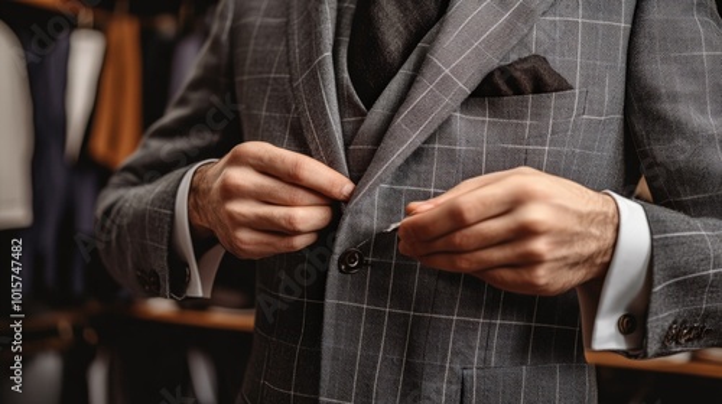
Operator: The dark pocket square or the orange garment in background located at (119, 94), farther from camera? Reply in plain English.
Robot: The orange garment in background is farther.
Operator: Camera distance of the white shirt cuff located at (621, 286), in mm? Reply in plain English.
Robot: About 732 mm from the camera.
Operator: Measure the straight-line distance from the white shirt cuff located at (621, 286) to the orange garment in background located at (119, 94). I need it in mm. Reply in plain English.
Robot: About 1277 mm.
